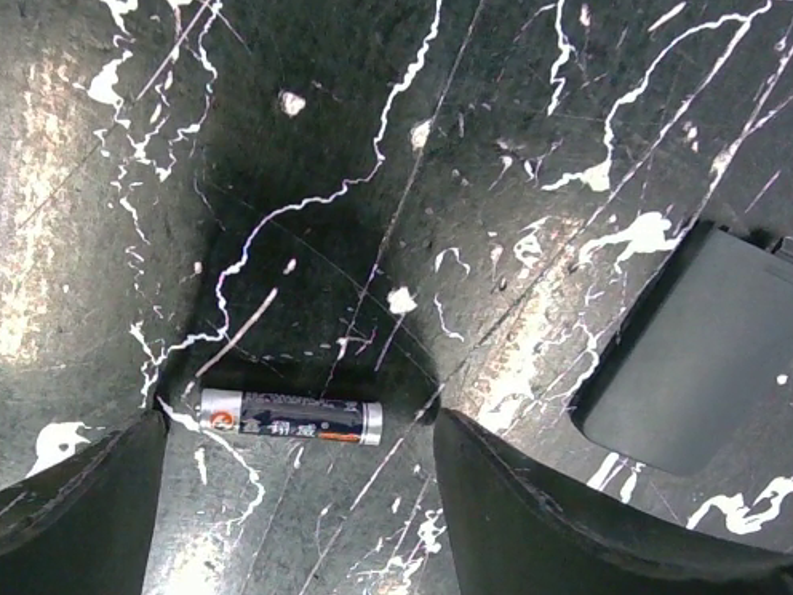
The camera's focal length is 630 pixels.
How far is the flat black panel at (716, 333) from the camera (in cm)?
14.3
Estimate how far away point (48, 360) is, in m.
0.146
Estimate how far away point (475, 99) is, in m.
0.126
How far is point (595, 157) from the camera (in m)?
0.131
